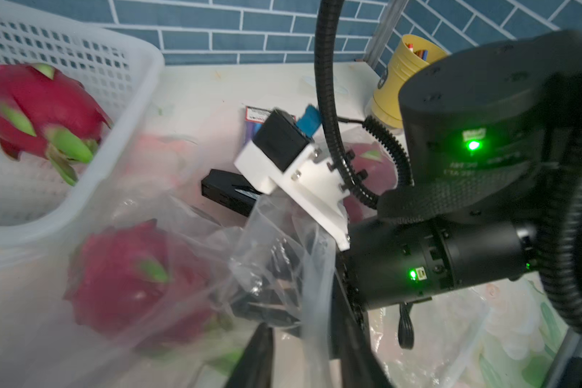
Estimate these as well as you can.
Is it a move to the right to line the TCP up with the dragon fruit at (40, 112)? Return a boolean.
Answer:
False
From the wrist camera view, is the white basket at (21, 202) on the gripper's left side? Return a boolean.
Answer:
True
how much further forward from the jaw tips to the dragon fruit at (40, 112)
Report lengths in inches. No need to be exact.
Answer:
7 in.
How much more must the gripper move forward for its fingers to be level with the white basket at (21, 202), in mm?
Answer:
160 mm.
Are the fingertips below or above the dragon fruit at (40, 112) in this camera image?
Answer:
Below.
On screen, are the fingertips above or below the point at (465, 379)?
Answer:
Above.
